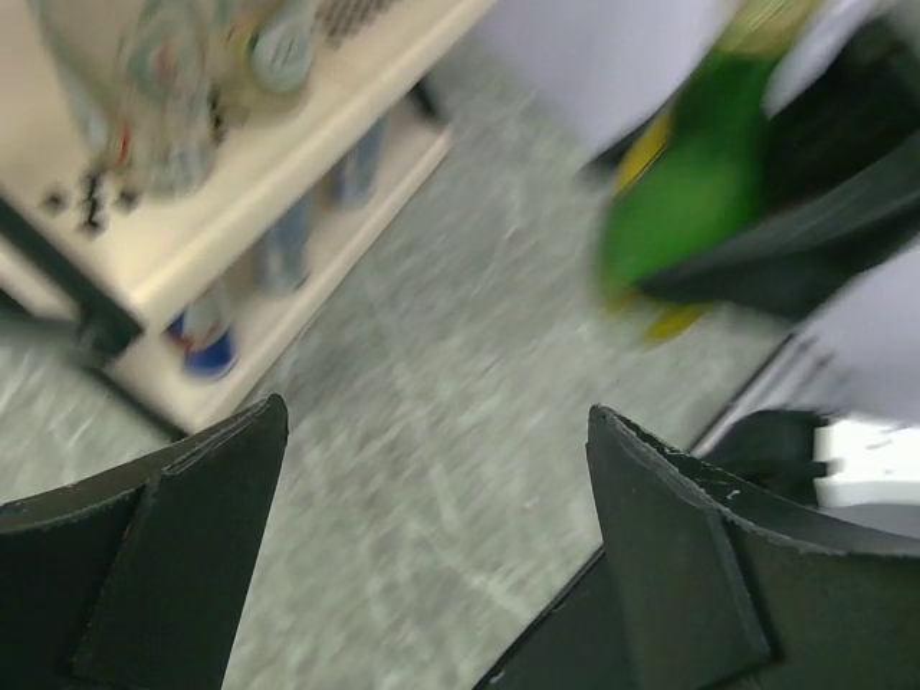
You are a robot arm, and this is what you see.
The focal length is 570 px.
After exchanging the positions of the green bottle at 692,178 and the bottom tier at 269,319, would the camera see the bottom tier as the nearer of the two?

yes

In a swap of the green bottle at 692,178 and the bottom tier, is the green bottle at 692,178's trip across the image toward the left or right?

left

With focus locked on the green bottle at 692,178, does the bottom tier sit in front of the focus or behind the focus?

behind the focus

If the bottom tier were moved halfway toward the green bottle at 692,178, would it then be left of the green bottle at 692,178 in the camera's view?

yes

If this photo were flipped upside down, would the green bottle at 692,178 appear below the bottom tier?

yes

